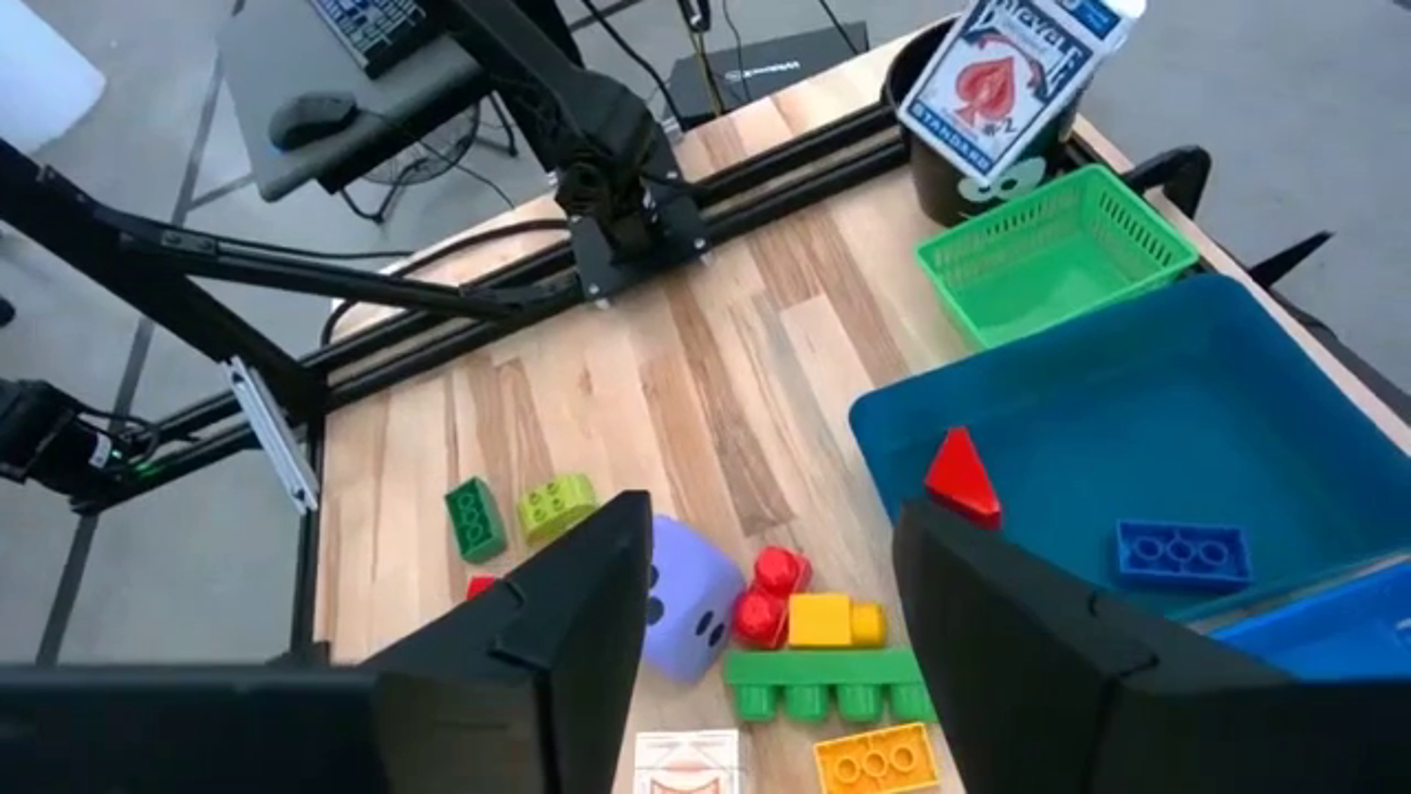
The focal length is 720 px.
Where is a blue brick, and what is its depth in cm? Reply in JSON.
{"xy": [1173, 554], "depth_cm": 41.5}
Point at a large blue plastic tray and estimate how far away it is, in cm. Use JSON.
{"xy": [1154, 415], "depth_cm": 47.5}
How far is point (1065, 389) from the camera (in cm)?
50.1
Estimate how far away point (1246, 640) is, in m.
0.357
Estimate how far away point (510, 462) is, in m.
0.615
